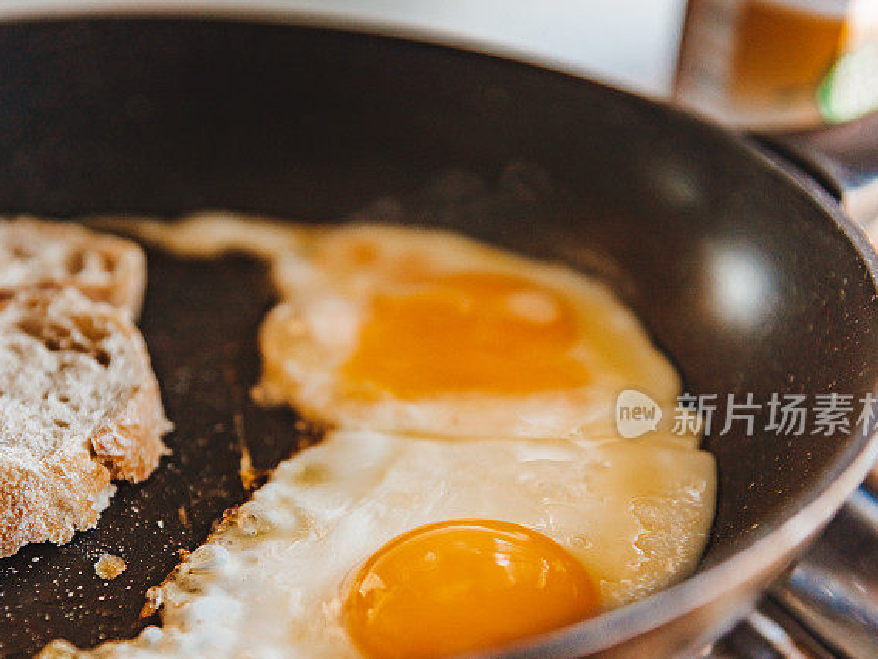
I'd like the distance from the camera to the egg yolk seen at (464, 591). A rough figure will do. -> It's roughly 26 centimeters from the lens.
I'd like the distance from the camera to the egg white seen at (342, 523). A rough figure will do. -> It's roughly 28 centimeters from the lens.
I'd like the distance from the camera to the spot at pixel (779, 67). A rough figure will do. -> It's roughly 37 centimeters from the lens.
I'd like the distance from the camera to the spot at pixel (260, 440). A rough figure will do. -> It's roughly 31 centimeters from the lens.
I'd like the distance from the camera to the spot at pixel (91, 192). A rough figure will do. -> It's roughly 37 centimeters from the lens.
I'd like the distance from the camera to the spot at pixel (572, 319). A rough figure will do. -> It's roughly 33 centimeters from the lens.
